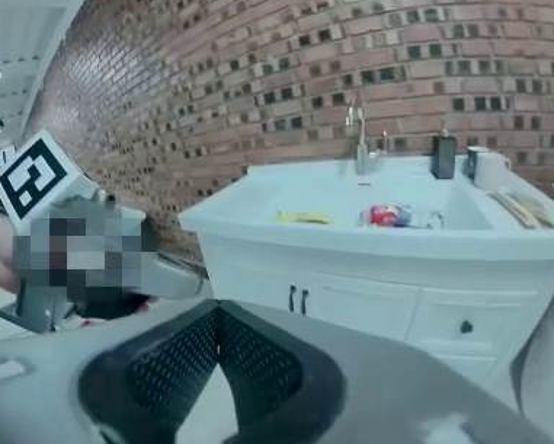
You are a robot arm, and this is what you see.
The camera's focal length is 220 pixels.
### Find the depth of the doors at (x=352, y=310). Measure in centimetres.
56.7 cm

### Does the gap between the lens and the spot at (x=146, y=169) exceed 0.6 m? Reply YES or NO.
YES

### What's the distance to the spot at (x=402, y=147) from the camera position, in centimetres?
74.7 cm

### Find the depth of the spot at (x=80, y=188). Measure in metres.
0.120 m

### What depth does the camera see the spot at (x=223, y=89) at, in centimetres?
86.3 cm

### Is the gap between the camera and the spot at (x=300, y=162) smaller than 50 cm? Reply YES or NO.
NO

